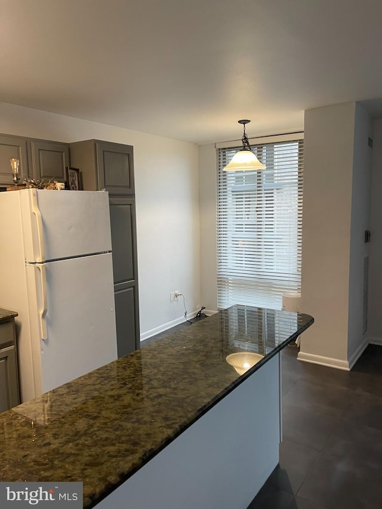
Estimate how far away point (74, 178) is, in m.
3.273
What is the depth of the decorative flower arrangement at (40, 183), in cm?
284.8
